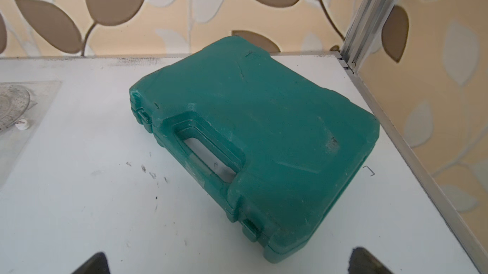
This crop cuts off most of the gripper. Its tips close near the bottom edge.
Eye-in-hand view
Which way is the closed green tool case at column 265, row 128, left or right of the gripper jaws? That's right.
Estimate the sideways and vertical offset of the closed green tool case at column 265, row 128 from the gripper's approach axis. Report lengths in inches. It's 1.6 inches right and 0.8 inches down in the gripper's frame.
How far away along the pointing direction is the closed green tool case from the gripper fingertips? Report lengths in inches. Around 6.3 inches forward.
